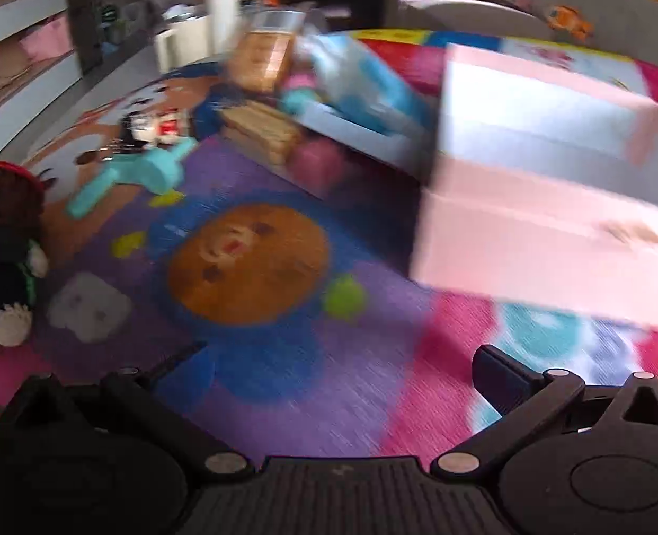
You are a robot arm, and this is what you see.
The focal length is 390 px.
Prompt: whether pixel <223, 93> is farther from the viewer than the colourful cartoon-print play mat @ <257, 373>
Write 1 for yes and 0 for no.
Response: 1

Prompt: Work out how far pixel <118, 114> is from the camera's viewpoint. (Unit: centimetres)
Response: 33 cm.

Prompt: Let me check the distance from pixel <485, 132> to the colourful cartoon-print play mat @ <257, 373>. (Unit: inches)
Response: It's about 10 in.

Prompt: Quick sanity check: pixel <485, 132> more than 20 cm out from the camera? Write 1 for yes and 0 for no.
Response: 1

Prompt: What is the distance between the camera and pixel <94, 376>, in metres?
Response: It's 0.14 m away.

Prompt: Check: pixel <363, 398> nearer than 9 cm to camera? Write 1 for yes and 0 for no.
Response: 0

